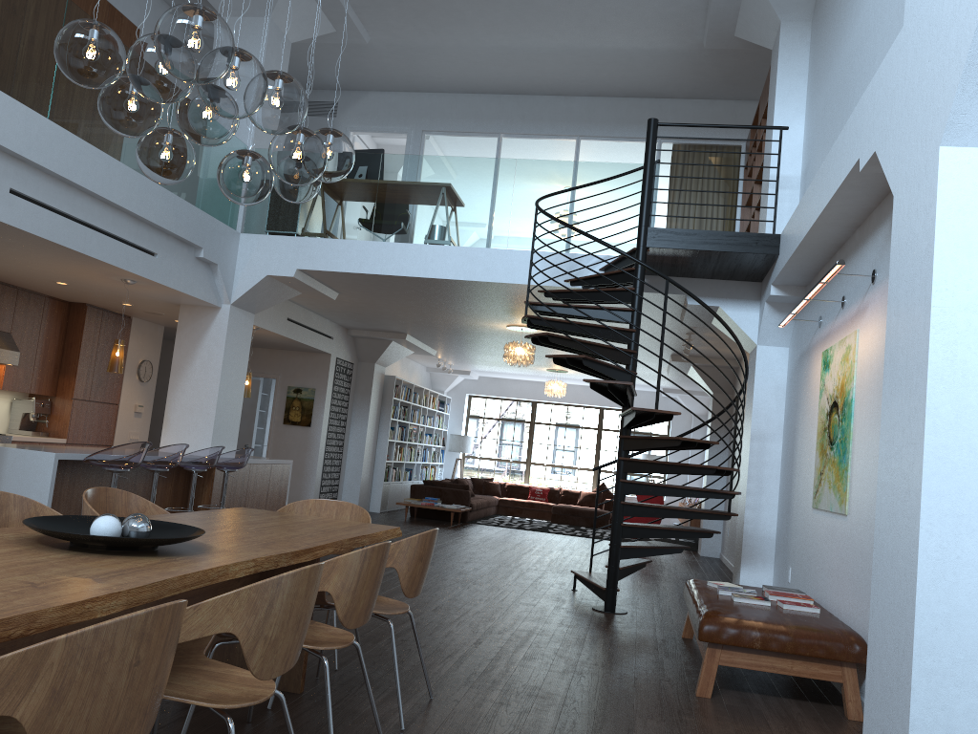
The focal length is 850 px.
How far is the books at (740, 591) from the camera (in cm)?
564.4
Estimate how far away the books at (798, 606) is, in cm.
529.6
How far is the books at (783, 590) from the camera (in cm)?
592.9
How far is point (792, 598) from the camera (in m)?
5.60
